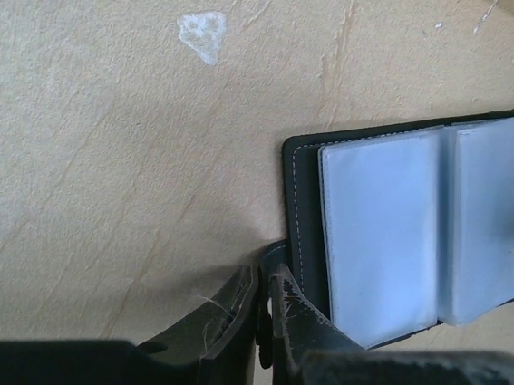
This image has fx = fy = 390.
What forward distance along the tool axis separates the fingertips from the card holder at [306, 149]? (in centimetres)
Approx. 3.6 centimetres.
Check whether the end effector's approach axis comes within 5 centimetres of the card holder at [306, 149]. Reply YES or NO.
YES
